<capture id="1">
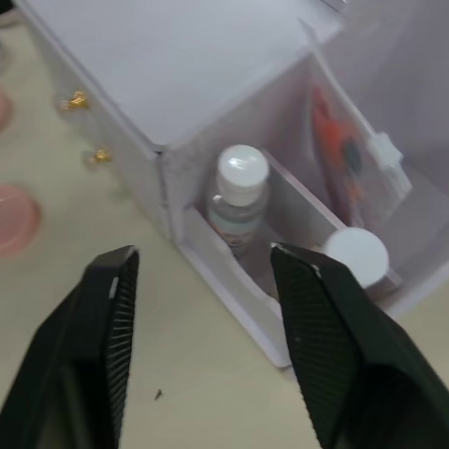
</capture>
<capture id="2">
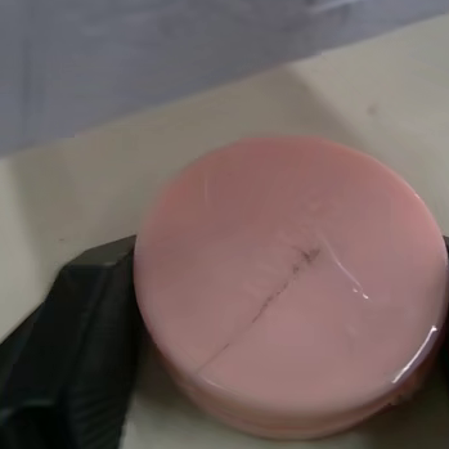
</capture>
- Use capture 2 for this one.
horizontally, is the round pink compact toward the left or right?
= right
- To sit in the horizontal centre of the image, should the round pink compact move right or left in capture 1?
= right
